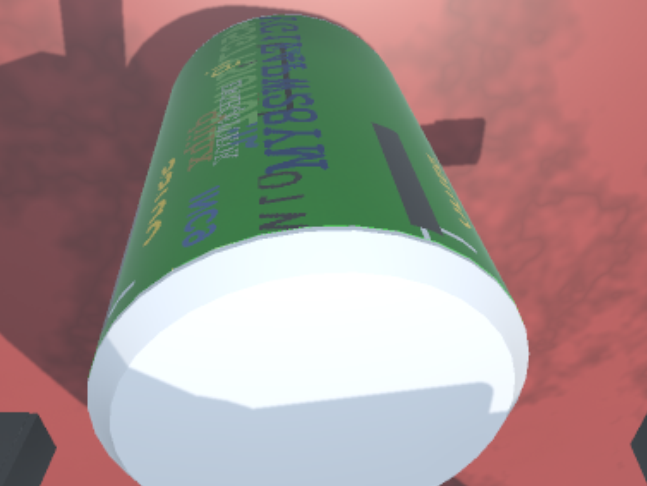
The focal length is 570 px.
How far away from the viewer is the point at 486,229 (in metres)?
0.216

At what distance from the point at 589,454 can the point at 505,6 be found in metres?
0.272

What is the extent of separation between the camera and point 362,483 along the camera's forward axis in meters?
0.108

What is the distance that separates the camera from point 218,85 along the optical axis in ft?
0.412

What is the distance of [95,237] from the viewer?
0.201 metres

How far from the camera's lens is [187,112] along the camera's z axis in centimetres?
12.4

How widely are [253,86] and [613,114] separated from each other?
0.137 meters

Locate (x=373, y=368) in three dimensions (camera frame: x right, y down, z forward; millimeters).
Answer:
(8, 19, 89)

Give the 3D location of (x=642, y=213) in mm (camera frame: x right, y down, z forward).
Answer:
(128, -12, 220)

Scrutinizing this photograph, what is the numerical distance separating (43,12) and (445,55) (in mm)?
115

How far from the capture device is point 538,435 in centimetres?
30.9

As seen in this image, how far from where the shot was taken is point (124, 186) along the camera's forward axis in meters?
0.190

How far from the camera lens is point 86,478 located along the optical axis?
11.23 inches
